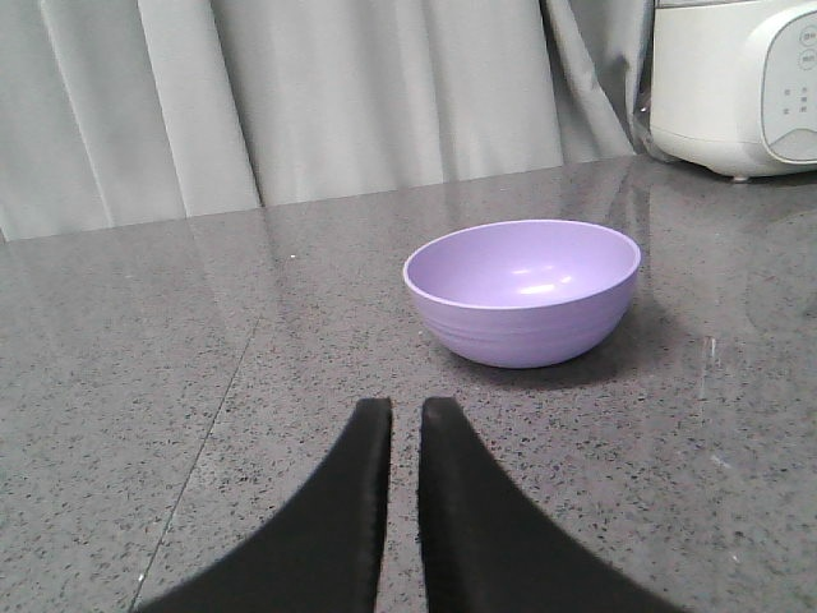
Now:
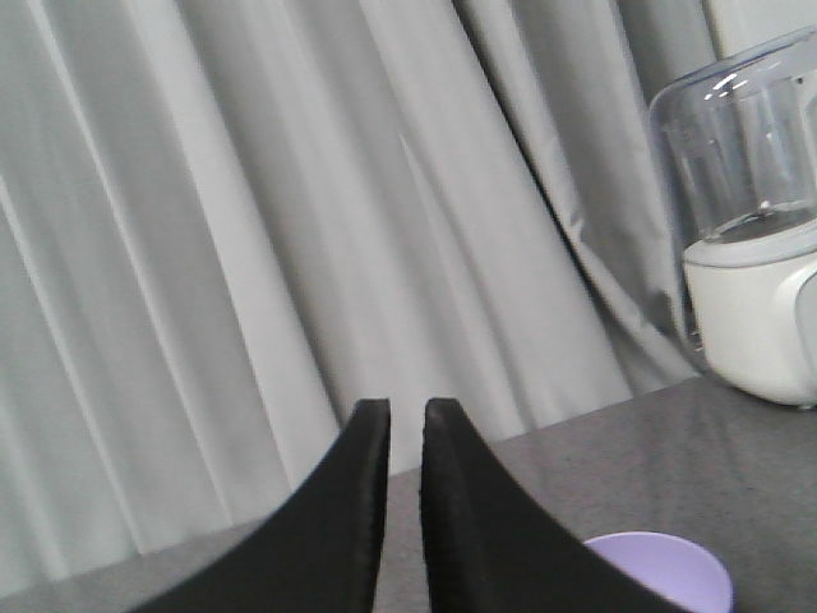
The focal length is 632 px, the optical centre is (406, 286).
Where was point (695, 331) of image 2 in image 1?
[643, 105]
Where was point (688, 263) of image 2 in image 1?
[662, 8]
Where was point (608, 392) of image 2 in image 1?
[539, 154]
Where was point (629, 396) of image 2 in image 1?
[560, 162]
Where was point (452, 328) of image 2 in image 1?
[389, 50]
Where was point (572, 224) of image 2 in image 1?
out of view
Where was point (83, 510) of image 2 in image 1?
out of view
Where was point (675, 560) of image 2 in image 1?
[583, 247]
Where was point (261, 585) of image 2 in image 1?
on the gripper
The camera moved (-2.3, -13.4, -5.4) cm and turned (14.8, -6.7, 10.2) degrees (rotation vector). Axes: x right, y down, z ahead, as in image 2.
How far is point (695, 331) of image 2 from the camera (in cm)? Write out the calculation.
Match in image 1: (643, 105)
Lens distortion: small
With the camera's turn undone = (643, 105) rotated by (-14.8, 6.7, -10.2) degrees = (695, 223)
Shift in y = 223 - 331 = -108 px
Pixels from centre = 223 - 286 = -63 px
Depth = (focal length · move down - pixels from centre · move ahead) / shift = (632 · (-13.4) - (-63) · (-5.4)) / (-108) = (-8468.8 - 340.2) / (-108) = -8809 / (-108) = 81.6 cm
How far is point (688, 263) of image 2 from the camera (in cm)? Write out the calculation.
Match in image 1: (662, 8)
Lens distortion: small
With the camera's turn undone = (662, 8) rotated by (-14.8, 6.7, -10.2) degrees = (688, 133)
Shift in y = 133 - 263 = -130 px
Pixels from centre = 133 - 286 = -153 px
Depth = (focal length · move down - pixels from centre · move ahead) / shift = (632 · (-13.4) - (-153) · (-5.4)) / (-130) = (-8468.8 - 826.2) / (-130) = -9295 / (-130) = 71.5 cm
